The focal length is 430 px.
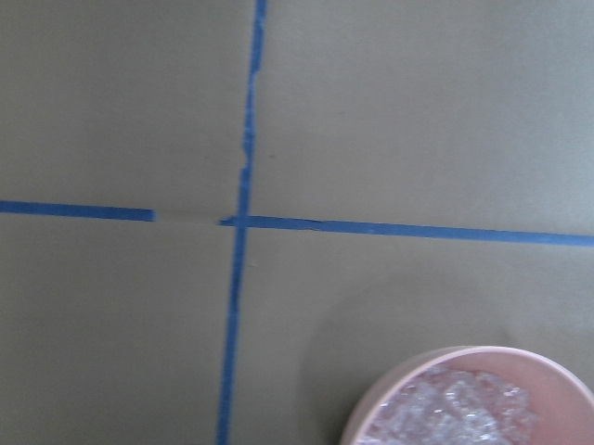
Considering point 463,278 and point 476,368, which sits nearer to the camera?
point 476,368

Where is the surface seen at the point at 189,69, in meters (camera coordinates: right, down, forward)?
(-0.093, -0.131, 0.369)

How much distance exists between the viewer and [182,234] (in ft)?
1.183

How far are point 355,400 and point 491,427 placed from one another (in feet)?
0.352

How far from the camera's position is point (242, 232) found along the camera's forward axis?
36.7 centimetres

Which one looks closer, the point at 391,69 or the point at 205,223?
the point at 205,223

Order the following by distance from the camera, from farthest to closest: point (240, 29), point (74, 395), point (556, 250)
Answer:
1. point (556, 250)
2. point (240, 29)
3. point (74, 395)

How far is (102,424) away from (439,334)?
0.959 ft

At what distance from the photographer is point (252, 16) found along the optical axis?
0.378 meters

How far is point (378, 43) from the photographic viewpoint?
0.391 metres

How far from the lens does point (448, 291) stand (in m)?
0.386

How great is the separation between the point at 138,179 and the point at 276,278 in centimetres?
14.2

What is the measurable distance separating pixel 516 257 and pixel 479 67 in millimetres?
181

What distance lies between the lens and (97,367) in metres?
0.347

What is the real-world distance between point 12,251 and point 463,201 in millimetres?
386

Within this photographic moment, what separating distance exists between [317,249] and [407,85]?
17.2 cm

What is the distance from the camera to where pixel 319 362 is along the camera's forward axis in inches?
14.52

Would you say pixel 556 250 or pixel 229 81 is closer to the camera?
pixel 229 81

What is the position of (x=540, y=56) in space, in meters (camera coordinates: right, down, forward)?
(0.233, -0.159, 0.412)

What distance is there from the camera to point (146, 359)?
352 mm

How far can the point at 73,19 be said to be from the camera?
1.181 feet

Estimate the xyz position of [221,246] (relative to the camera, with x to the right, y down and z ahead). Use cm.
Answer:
(-6.5, 2.1, 36.4)

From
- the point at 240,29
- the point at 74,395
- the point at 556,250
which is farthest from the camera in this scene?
the point at 556,250
